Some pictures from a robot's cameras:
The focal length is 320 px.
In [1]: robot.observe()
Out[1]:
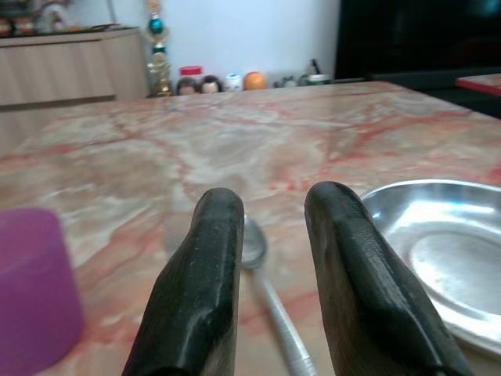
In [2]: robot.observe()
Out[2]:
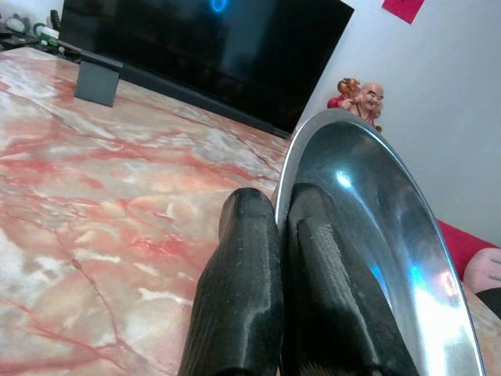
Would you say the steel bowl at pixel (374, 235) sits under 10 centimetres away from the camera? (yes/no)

no

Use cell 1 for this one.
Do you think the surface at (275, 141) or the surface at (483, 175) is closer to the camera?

the surface at (483, 175)

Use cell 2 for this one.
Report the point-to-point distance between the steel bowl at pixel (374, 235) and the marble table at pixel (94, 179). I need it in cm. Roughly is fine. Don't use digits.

thirty-two centimetres

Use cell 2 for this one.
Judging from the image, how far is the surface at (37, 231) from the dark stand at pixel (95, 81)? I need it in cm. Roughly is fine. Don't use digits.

forty centimetres

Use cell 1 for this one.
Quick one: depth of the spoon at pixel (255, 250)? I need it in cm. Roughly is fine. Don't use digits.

twenty-seven centimetres

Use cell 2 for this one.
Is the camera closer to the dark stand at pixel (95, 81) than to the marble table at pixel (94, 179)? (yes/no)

no

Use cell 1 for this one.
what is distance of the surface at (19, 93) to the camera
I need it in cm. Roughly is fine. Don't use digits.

ninety centimetres

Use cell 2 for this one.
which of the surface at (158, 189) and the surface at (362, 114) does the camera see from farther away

the surface at (362, 114)

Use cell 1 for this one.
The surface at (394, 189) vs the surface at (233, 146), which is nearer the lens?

the surface at (394, 189)

